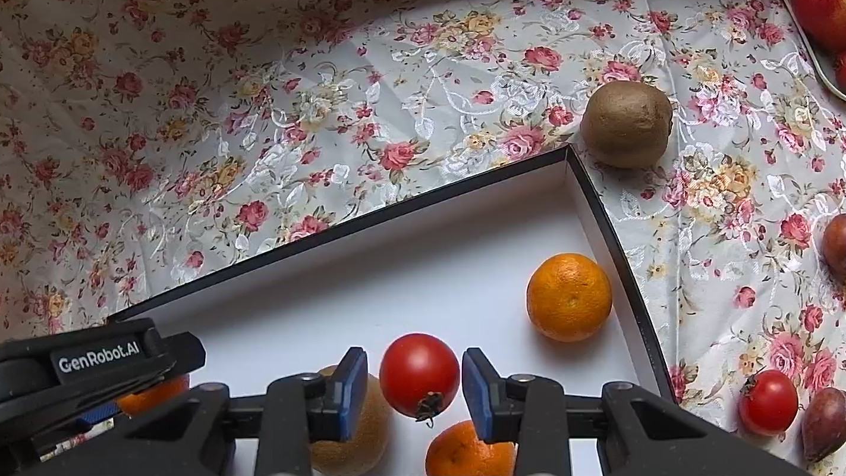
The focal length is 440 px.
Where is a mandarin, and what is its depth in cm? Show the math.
Pixel: (568, 296)
Edges: (569, 253), (569, 343)
Size in pixels = 343 - 253 = 90 px
Real size ≈ 4.2 cm
Depth = focal length × real size / size in pixels = 440 × 4.2 / 90 = 20.5 cm
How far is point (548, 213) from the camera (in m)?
0.238
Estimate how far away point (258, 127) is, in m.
0.329
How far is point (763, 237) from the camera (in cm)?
19.9
